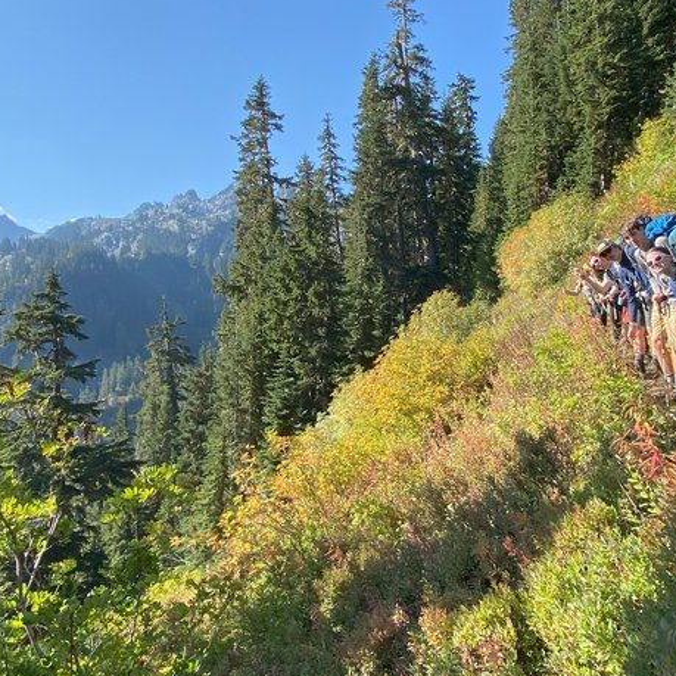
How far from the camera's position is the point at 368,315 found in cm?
3084

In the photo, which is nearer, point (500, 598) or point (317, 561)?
point (500, 598)

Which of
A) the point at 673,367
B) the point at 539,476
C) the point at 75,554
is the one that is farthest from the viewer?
the point at 75,554

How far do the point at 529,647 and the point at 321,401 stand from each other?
26029mm

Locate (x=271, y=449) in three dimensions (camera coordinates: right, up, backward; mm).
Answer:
(-1783, -3174, -17328)

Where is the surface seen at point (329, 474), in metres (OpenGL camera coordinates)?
(-0.08, -2.37, -10.41)

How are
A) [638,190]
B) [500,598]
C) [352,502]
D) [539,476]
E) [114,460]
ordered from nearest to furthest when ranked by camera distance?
[500,598]
[539,476]
[352,502]
[638,190]
[114,460]

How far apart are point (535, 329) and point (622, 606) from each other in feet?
28.8

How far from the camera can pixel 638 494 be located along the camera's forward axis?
3593 millimetres

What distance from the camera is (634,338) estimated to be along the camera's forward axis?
7.53m

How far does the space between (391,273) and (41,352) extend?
18.6 metres

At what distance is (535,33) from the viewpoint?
113 feet

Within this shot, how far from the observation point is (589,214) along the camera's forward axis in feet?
65.4

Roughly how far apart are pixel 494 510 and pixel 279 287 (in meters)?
27.5

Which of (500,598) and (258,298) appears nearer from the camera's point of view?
(500,598)

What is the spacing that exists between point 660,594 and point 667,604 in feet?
0.51

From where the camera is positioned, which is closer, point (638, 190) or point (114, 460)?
point (638, 190)

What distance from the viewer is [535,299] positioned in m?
16.1

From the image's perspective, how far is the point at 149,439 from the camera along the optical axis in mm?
58037

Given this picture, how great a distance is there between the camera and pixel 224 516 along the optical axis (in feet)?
35.3

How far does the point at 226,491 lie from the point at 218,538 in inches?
758

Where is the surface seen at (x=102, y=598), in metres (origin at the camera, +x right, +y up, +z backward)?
(-1.26, -1.42, -3.49)

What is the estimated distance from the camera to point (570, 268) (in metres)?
17.7
